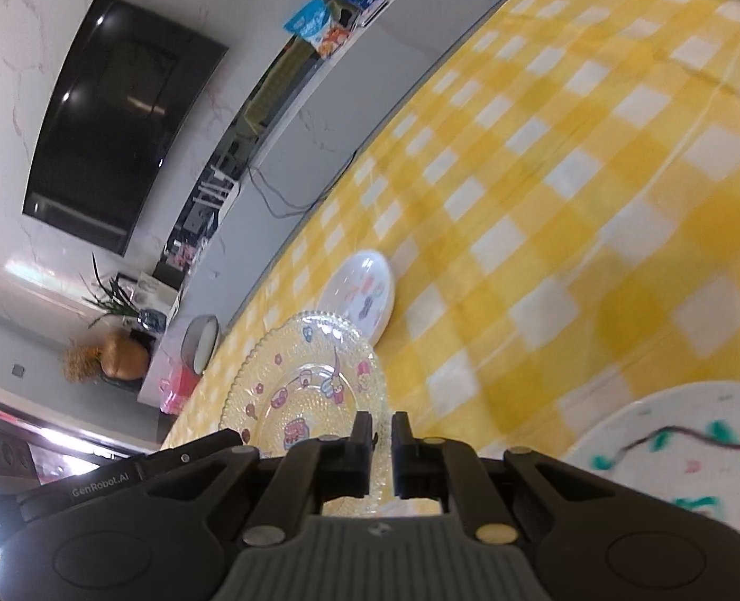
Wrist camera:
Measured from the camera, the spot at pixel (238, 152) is 1.73 m away.
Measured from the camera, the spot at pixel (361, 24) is 1.31 m away.
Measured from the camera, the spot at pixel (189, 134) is 1.62 m away.
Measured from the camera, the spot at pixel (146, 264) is 2.04 m away.
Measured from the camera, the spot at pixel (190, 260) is 2.11 m away.
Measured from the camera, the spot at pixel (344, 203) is 0.43 m away.
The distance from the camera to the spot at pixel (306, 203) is 1.72 m.
